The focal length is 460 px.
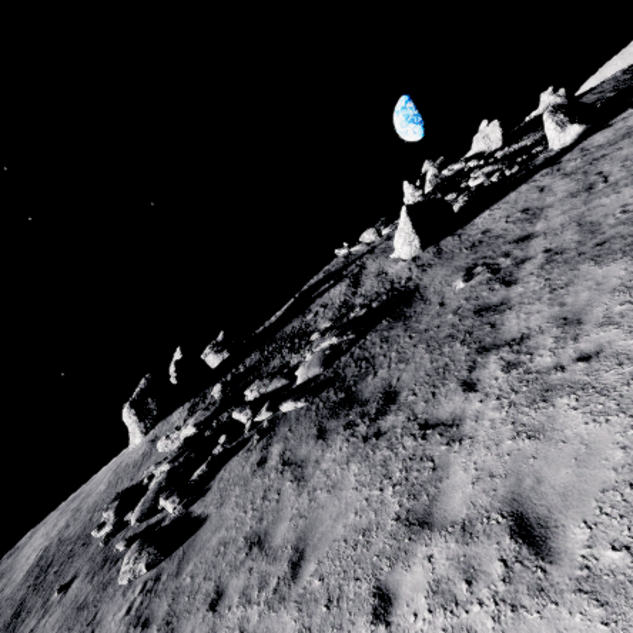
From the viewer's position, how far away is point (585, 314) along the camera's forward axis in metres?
6.83

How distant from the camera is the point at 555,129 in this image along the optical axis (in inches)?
863

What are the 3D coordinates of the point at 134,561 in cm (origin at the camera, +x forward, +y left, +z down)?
(1093, 440, 598)

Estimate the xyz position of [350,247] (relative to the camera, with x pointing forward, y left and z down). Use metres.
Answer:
(28.20, -2.14, -4.04)

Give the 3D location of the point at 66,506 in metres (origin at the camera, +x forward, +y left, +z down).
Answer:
(21.97, 11.82, 9.15)

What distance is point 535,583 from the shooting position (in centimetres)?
353

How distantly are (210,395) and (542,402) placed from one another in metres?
17.1

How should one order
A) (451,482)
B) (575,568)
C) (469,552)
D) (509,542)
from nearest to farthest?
(575,568) → (509,542) → (469,552) → (451,482)

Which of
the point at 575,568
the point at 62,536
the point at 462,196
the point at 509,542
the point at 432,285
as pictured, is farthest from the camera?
the point at 462,196

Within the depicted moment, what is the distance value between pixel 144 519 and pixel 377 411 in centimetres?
838

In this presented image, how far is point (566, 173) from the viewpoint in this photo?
54.1 ft

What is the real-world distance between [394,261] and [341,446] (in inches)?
502

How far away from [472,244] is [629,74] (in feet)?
86.1

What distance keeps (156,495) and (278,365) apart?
659 cm

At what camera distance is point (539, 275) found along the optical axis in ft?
32.3

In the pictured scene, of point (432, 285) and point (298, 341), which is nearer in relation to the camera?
point (432, 285)

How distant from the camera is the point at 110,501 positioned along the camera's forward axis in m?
15.9

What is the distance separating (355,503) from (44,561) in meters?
14.9

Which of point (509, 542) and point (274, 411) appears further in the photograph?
point (274, 411)

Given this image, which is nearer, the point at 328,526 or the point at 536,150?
the point at 328,526

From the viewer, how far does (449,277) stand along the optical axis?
14774 millimetres

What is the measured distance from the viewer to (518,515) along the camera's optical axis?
4.35 m

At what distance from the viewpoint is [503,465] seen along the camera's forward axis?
525 cm
